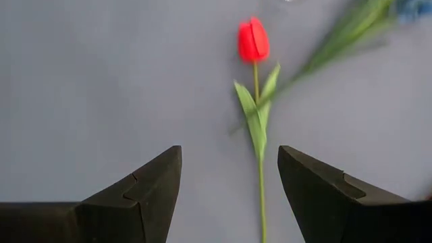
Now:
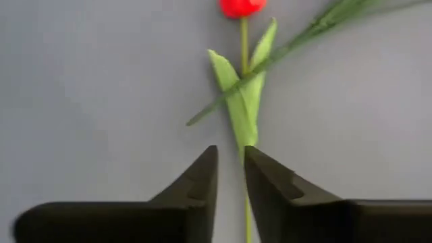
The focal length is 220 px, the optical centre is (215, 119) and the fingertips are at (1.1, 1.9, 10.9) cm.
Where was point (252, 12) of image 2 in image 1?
[260, 58]
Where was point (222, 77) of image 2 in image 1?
[243, 102]
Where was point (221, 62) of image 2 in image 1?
[242, 92]
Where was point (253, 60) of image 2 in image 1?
[263, 91]
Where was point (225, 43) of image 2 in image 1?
[244, 79]
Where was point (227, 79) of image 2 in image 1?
[246, 103]
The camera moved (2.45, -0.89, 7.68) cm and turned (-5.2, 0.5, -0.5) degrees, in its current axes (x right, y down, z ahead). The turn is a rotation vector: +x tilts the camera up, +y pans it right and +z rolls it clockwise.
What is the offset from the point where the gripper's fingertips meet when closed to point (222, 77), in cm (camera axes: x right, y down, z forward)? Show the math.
Same point in image 1: (243, 102)
Lens distortion: small
Corrected for the turn = (243, 102) rotated by (5.2, -0.5, 0.5) degrees = (242, 82)
Parallax in x = 242 - 222 = 20 px
Pixels from centre = 242 - 215 = 27 px
Depth = (focal length * move right - pixels from centre * move ahead) / parallax = (220 * 2.45 - 27 * 7.68) / 20 = (539 - 207.36) / 20 = 331.64 / 20 = 16.6 cm
Right of the camera = (x - centre x) * depth / focal length = (222 - 215) * 16.6 / 220 = 0.5 cm
Down from the camera = (y - centre y) * depth / focal length = (77 - 119) * 16.6 / 220 = -3.2 cm
Offset = (right, down, depth) - fingertips = (0.5, -3.2, 16.6) - (1.1, 1.9, 10.9) = (-0.6, -5.1, 5.7) cm
Between the fingers? no
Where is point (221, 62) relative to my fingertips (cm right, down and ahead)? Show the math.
Same point in image 1: (242, 92)
Lens distortion: small
Corrected for the turn = (242, 92) rotated by (5.2, -0.5, 0.5) degrees = (241, 72)
Parallax in x = 241 - 221 = 20 px
Pixels from centre = 241 - 215 = 26 px
Depth = (focal length * move right - pixels from centre * move ahead) / parallax = (220 * 2.45 - 26 * 7.68) / 20 = (539 - 199.68) / 20 = 339.32 / 20 = 17.0 cm
Right of the camera = (x - centre x) * depth / focal length = (221 - 215) * 17.0 / 220 = 0.5 cm
Down from the camera = (y - centre y) * depth / focal length = (62 - 119) * 17.0 / 220 = -4.4 cm
Offset = (right, down, depth) - fingertips = (0.5, -4.4, 17.0) - (1.1, 1.9, 10.9) = (-0.6, -6.3, 6.1) cm
Between the fingers? no
